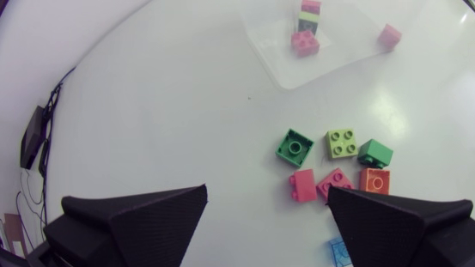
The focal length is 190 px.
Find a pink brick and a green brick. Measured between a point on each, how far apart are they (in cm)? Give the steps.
Pink brick: at (302, 180), depth ~ 18.7 cm
Green brick: at (295, 147), depth ~ 21.4 cm
Gap in the image plane ~ 3.2 cm
Depth gap = 21.4 - 18.7 = 2.7 cm
Total distance = sqrt(gap in the image plane**2 + depth gap**2) = sqrt(3.2**2 + 2.7**2) = 4.2 cm
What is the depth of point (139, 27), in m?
0.329
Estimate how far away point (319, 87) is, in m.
0.246
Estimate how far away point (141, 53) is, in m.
0.300
